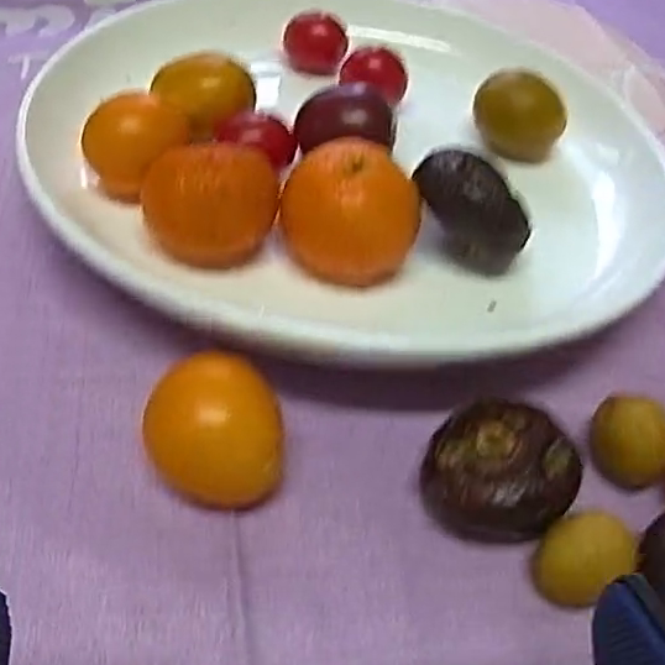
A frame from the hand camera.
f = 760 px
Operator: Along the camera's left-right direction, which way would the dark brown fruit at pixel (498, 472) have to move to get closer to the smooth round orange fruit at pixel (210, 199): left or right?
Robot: left
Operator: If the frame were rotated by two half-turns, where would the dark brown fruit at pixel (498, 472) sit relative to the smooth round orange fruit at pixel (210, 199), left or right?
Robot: right
